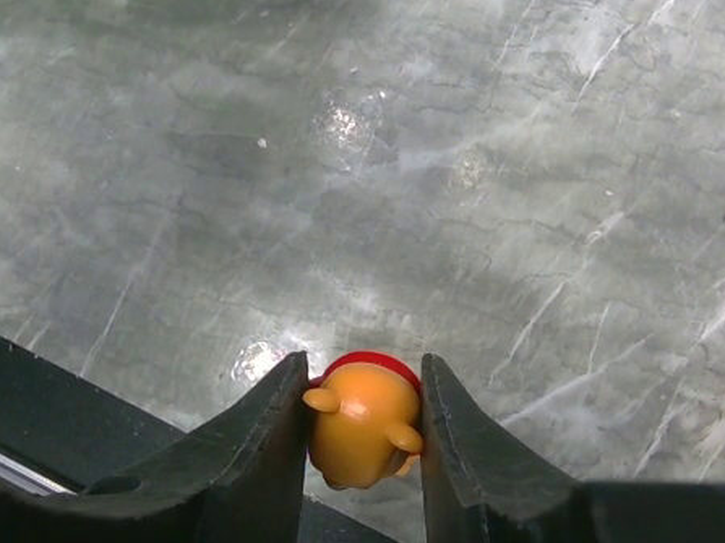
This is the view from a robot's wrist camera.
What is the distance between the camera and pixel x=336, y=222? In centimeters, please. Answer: 17.2cm
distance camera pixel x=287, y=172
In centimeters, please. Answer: 17.5cm
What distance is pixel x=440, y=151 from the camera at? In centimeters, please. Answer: 16.9cm
